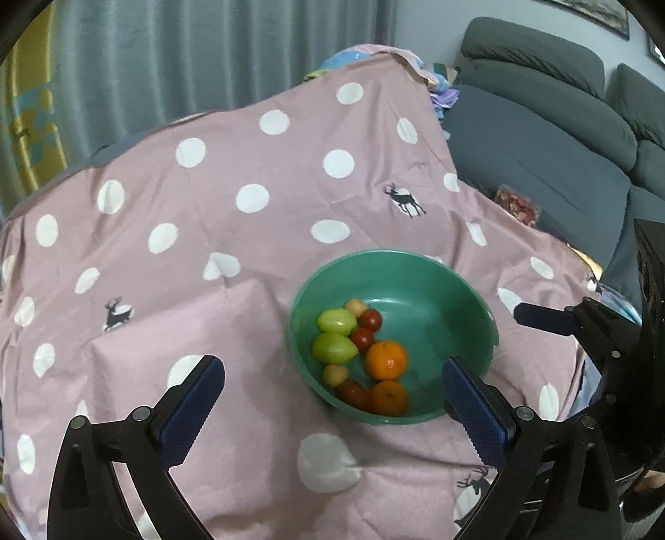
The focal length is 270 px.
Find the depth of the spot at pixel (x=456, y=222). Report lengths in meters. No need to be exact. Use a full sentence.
Measured from the camera, the spot at pixel (x=456, y=222) is 0.53m away.
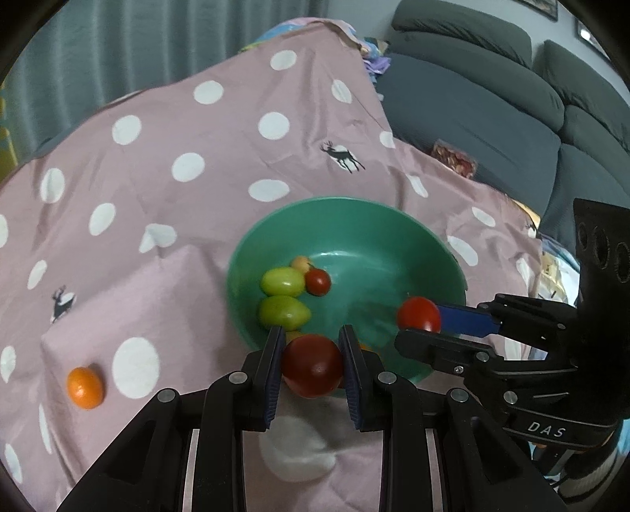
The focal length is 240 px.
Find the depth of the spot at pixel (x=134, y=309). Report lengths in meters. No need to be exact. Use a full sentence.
Measured from the camera, the spot at pixel (x=134, y=309) is 0.22m away.
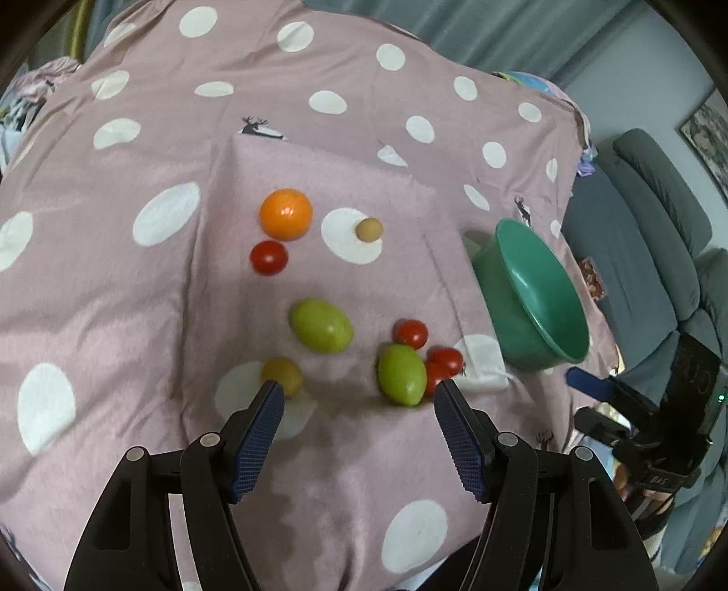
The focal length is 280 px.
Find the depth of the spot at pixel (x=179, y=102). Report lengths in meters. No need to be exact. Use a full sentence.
Measured from the camera, the spot at pixel (x=179, y=102) is 0.26m away.
